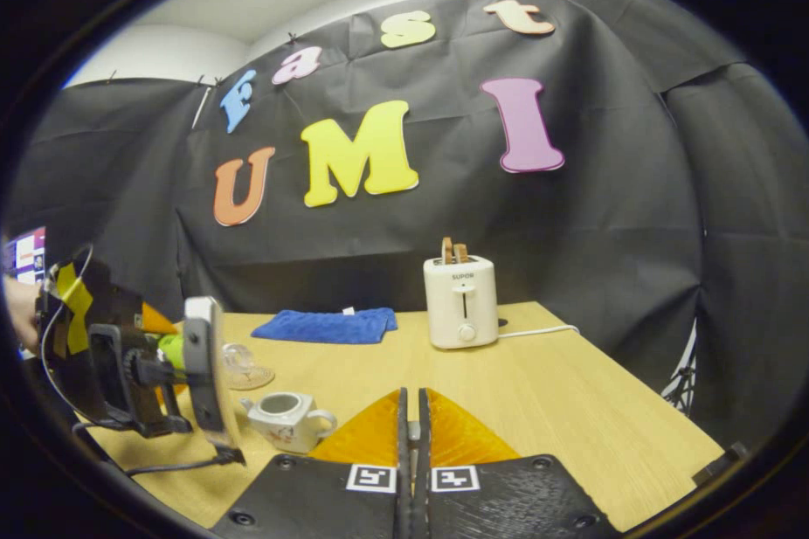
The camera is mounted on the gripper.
Input: Please say whether the white toaster at pixel (x=463, y=321) appears left or right of the blue cloth at pixel (x=296, y=325) in the photo.
Output: right
Input: Does the white toaster at pixel (x=463, y=321) measure less than 49 mm in width? Write 1 for yes and 0 for no.
Output: 0
